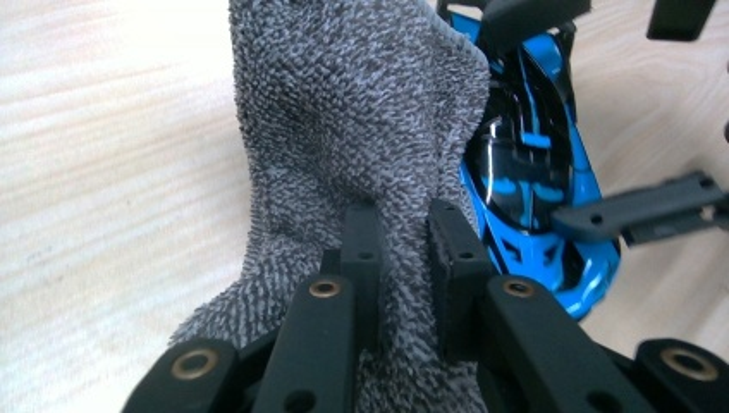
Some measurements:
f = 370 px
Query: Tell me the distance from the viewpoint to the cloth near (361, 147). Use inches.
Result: 3 in
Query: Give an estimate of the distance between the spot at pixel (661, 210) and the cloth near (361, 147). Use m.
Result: 0.09 m
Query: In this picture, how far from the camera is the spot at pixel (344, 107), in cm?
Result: 9 cm
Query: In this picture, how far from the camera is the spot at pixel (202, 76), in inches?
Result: 6 in
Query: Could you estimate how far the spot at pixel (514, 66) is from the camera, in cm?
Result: 16 cm
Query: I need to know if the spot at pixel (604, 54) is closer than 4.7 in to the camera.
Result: nope
